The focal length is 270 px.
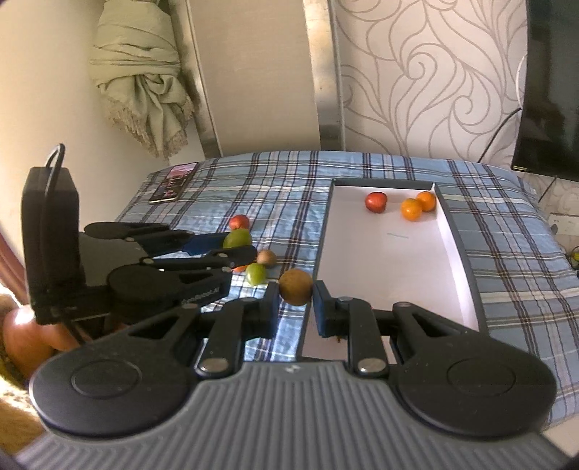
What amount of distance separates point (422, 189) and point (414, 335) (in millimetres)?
390

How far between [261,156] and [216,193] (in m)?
0.132

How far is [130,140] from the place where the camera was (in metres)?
0.605

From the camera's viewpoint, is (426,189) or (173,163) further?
(173,163)

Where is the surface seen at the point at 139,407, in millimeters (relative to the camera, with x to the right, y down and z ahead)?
(-31, 36, 37)

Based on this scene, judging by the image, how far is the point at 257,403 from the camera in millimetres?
44

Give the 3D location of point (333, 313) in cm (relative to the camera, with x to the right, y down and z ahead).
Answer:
(1.5, 3.4, 9.5)

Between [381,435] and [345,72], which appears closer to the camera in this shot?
[381,435]

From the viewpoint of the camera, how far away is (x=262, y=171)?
1.803 ft

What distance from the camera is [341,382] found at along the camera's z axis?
0.165 ft

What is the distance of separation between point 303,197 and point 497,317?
14.09 inches

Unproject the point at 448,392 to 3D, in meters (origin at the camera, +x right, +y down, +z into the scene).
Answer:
(0.033, 0.036, 0.041)

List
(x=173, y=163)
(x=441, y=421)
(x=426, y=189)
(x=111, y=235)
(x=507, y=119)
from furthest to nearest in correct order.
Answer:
(x=173, y=163), (x=507, y=119), (x=426, y=189), (x=111, y=235), (x=441, y=421)

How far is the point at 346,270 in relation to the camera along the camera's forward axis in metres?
0.324

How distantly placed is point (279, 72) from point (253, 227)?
0.381 m

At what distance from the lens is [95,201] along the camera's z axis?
1.723 feet

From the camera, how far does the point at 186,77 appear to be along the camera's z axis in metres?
0.587

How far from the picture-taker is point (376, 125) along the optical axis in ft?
2.067

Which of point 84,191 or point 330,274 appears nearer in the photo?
point 330,274

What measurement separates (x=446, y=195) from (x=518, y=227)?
14.7cm

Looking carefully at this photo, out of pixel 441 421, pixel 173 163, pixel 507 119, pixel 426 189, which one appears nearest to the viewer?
pixel 441 421

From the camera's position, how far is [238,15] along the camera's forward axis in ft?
1.559

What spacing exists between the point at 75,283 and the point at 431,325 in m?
0.165
